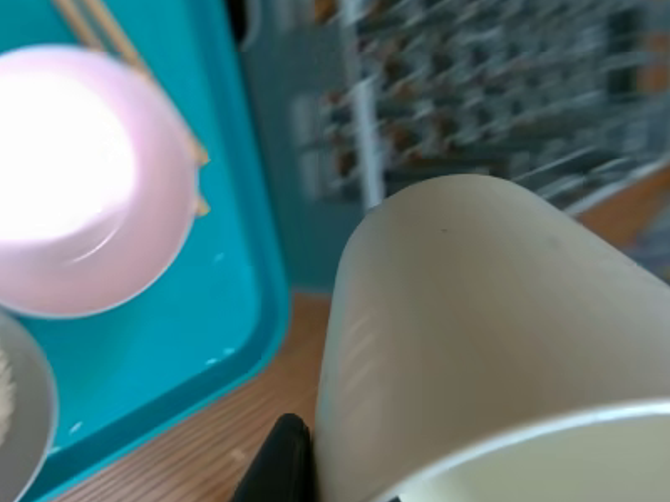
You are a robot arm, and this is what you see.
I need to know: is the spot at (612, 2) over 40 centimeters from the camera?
Yes
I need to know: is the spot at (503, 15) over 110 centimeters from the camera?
No
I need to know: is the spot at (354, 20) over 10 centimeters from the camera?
Yes
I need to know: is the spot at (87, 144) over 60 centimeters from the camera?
No
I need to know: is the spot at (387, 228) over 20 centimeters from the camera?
No
